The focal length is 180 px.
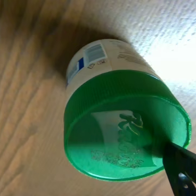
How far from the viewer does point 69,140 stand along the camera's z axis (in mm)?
93

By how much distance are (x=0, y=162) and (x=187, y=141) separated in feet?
0.78

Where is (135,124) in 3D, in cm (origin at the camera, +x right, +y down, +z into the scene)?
(1.9, 1.3, 9.4)

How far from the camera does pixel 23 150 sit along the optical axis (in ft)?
0.72

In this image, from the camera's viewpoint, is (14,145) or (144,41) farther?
(14,145)

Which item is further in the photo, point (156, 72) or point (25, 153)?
point (25, 153)

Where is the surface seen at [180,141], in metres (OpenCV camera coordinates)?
(0.043, 0.023, 0.101)

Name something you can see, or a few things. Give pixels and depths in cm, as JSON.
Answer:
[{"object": "jar", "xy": [122, 125], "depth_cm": 9.3}]

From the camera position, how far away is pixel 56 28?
0.469 ft

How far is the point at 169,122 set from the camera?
95 mm

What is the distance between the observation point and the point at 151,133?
9.7 centimetres

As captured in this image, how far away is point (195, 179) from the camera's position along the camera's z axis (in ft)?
0.26

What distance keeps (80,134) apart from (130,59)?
5.9 centimetres

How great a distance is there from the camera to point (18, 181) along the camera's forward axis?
0.26m

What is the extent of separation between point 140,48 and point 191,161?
0.10 m

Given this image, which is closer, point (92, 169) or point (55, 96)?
point (92, 169)

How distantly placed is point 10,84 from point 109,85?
12.1cm

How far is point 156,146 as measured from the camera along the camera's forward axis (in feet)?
0.33
